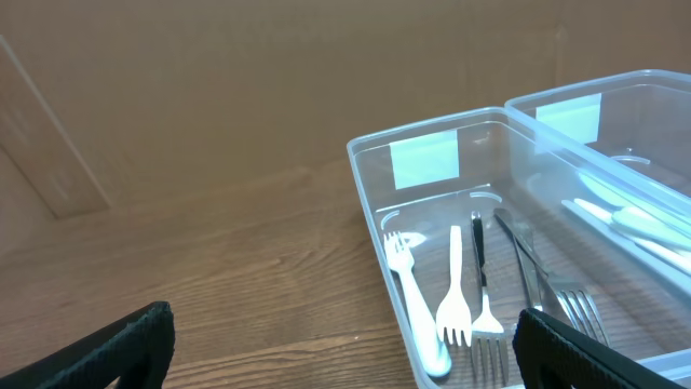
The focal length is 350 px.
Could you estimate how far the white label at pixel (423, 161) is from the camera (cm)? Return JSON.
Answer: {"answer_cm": 42}
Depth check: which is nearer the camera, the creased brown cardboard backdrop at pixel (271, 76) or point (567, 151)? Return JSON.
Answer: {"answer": "point (567, 151)"}
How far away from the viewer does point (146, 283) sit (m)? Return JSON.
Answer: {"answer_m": 0.42}
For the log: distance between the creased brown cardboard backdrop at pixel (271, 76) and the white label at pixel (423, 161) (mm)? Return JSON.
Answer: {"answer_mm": 284}
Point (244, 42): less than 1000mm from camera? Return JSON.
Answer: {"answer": true}
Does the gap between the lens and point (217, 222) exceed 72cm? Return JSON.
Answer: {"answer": false}
